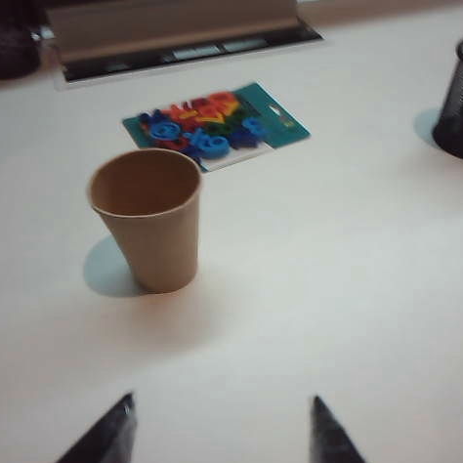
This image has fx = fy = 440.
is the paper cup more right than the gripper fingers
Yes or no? no
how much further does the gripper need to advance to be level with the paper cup approx. 18.9 cm
